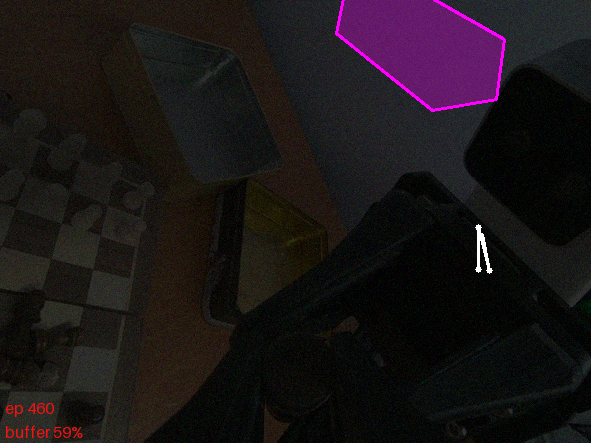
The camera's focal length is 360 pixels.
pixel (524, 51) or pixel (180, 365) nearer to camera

pixel (180, 365)

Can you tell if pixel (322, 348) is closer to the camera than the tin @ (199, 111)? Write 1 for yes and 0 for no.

1

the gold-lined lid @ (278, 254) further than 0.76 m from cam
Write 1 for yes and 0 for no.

0

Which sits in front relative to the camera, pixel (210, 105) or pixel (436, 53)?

pixel (210, 105)

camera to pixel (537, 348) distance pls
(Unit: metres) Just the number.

0.102

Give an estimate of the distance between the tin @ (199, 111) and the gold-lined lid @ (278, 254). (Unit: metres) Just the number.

0.225

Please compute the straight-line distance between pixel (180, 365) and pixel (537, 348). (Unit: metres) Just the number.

0.317

